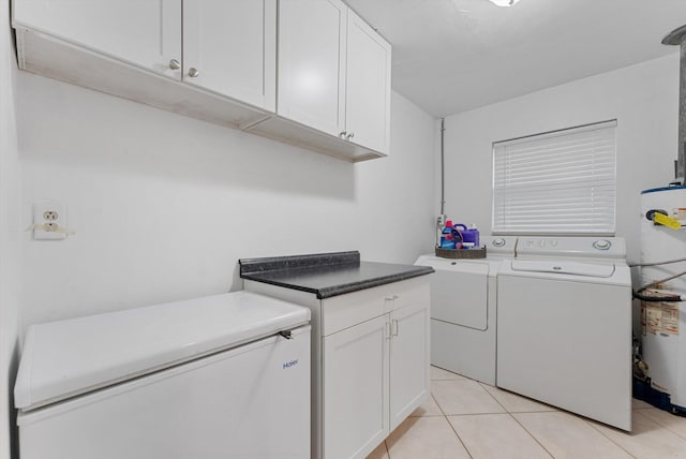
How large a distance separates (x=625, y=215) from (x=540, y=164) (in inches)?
28.8

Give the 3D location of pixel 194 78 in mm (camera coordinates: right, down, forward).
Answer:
(-526, -533, 1035)

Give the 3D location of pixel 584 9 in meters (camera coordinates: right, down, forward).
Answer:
(1.34, -1.23, 1.63)

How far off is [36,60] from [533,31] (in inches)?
94.8

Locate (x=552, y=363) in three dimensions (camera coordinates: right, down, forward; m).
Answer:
(1.35, 0.86, 1.88)

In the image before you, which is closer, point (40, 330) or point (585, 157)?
point (40, 330)

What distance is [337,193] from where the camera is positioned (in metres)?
2.05

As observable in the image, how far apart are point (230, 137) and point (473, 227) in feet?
7.38

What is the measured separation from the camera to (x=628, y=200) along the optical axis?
2.23m

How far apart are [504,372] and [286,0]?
8.52 ft

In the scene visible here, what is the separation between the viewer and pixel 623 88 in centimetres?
223

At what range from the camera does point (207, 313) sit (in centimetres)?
105

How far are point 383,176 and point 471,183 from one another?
1.10 meters

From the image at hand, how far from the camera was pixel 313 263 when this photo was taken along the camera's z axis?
72.1 inches

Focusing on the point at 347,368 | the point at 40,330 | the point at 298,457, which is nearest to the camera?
the point at 40,330

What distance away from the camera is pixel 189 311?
3.54 feet

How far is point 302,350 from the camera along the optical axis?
3.57 feet

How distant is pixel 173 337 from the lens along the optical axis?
824 mm

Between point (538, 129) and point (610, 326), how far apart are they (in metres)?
1.73

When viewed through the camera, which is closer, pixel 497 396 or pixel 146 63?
pixel 146 63

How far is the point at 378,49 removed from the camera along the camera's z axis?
1829 millimetres

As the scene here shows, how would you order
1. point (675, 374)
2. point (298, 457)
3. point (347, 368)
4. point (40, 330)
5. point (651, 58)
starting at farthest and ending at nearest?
point (651, 58) → point (675, 374) → point (347, 368) → point (298, 457) → point (40, 330)

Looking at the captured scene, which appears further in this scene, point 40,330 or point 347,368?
point 347,368
